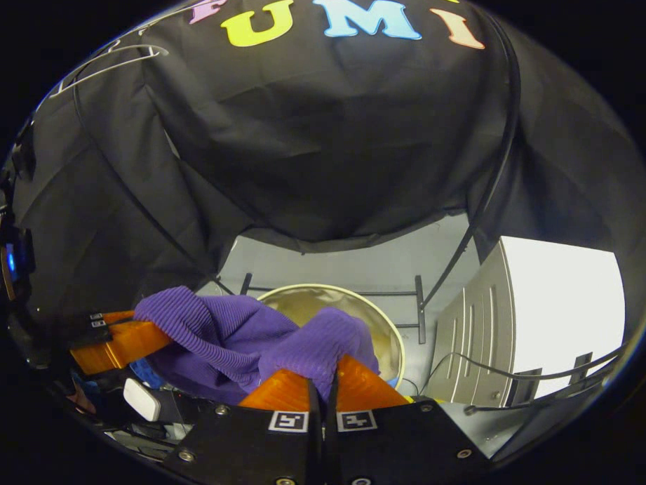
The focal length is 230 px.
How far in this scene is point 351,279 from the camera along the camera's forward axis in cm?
115.5

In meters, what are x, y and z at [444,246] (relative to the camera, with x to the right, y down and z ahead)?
(0.674, 0.017, 1.123)

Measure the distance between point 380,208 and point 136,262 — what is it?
1.297 m

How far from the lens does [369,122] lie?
73.8 centimetres

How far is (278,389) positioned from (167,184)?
46.59 inches

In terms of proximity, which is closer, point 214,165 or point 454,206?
point 214,165

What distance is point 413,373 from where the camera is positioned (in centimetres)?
77.3

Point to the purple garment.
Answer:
(223, 336)

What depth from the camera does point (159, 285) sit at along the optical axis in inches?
39.23

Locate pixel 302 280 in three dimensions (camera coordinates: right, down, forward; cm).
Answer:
(-11.2, 23.6, 121.8)

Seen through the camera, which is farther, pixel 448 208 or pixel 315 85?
pixel 448 208

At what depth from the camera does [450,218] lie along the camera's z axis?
1.198m

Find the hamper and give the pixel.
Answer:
(395, 336)

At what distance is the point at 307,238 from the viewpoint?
1.242m

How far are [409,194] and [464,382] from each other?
0.939 metres

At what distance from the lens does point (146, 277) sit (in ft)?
3.017

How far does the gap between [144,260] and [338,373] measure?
1.216m

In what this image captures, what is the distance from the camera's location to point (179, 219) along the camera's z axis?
1.028m

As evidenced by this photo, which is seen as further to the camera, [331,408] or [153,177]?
[153,177]
